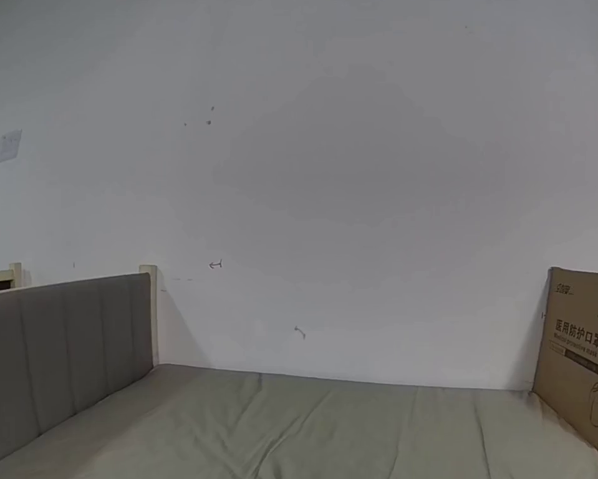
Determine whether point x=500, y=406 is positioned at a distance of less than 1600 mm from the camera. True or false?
true
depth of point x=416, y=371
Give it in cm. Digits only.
117.2
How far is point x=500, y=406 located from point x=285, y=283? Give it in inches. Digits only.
34.0
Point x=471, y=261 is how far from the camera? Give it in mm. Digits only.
1167
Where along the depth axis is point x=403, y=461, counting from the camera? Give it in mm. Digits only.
645
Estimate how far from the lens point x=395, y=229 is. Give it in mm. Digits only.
1220
